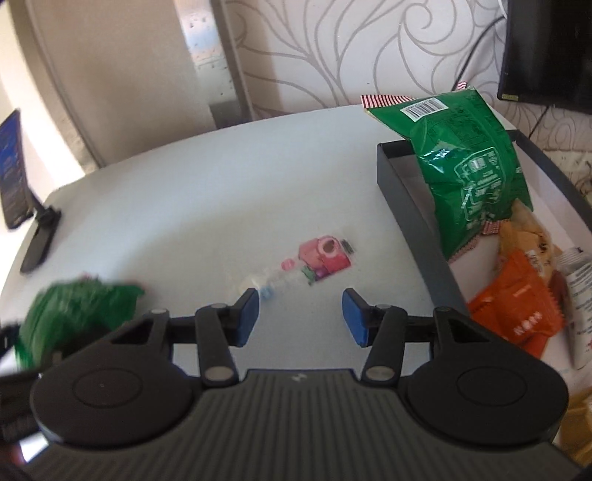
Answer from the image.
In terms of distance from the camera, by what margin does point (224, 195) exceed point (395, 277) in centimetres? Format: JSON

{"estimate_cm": 8.4}

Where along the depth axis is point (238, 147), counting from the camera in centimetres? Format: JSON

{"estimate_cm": 31.3}

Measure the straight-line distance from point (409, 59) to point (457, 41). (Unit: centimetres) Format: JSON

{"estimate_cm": 11.3}

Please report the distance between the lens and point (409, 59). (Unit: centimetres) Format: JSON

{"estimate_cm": 40.4}

